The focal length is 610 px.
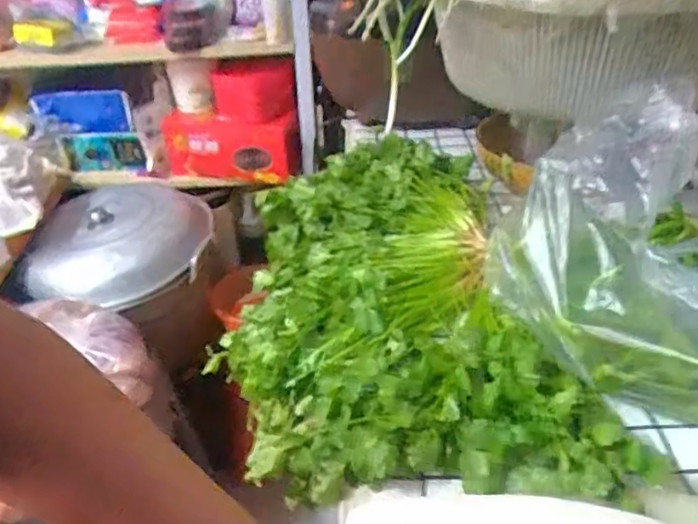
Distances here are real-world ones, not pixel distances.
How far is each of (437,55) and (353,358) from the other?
435mm

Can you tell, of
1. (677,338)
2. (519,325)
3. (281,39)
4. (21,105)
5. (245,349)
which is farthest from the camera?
(21,105)

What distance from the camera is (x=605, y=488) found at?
0.392 m

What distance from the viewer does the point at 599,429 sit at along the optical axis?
0.433 meters

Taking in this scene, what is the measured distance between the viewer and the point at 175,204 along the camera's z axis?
128.4cm

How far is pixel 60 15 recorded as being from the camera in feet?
4.147

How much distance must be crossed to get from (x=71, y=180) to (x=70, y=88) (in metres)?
0.201

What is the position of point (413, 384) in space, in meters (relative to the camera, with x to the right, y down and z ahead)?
(0.053, 0.101, 0.498)

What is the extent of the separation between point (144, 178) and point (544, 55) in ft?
3.352

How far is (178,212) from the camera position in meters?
1.271

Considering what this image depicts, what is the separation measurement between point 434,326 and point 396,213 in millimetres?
177

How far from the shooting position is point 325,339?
0.561 metres

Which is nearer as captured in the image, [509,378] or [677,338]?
[677,338]

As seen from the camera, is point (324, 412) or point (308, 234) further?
point (308, 234)

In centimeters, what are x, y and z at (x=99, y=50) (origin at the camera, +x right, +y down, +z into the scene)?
(-54.3, -46.0, 132.9)

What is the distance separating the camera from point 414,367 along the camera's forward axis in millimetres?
529

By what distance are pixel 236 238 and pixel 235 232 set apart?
0.052ft

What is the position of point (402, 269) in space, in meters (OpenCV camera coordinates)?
(0.055, 0.007, 0.621)

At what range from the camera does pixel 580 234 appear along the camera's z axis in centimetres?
52.4

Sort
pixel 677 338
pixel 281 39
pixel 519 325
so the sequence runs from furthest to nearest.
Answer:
pixel 281 39
pixel 519 325
pixel 677 338

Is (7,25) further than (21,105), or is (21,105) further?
(21,105)

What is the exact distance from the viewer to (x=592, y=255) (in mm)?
528

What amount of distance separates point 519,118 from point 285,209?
1.014ft
